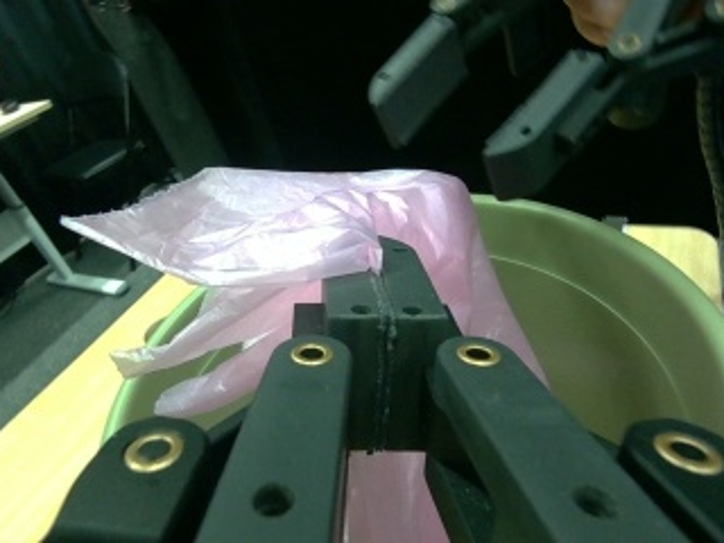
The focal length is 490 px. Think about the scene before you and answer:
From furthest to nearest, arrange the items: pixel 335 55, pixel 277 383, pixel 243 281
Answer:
pixel 335 55
pixel 243 281
pixel 277 383

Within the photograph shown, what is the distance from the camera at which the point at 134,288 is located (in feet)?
6.096

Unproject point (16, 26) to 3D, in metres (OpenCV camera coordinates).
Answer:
(-1.371, -0.977, 1.841)

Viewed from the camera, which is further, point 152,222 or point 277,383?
point 152,222

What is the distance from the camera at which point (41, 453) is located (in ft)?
1.438

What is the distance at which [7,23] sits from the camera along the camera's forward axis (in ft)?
5.947

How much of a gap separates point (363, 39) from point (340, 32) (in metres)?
0.059

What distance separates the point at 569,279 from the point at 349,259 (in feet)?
0.485

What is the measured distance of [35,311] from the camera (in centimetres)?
191.6

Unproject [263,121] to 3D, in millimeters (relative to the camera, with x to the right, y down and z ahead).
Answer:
(-297, -452, 1456)

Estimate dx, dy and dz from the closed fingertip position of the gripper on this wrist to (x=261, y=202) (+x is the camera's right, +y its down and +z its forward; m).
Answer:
(-0.035, -0.025, 0.048)

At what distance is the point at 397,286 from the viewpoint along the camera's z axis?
9.7 centimetres

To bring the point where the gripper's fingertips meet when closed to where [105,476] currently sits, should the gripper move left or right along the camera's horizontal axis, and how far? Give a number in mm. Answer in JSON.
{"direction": "left", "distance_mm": 30}

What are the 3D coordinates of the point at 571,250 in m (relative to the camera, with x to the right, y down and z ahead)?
(0.090, -0.009, 0.219)

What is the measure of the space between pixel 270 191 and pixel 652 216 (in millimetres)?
1211

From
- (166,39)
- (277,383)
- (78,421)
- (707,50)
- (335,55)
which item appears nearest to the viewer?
(277,383)

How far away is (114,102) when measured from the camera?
2.216 metres

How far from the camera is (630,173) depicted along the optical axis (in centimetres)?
110.8

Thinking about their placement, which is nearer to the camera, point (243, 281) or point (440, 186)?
point (243, 281)

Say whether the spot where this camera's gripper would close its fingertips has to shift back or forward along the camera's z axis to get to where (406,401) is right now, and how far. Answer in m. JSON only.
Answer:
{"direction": "back", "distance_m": 0.024}

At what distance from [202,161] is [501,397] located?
5.273ft

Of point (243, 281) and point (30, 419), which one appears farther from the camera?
point (30, 419)

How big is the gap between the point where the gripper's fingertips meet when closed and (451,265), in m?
0.052

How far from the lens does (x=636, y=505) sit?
50 mm

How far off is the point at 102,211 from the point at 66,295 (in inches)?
19.68

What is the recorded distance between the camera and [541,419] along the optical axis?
0.063 m

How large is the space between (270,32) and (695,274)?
1.129 m
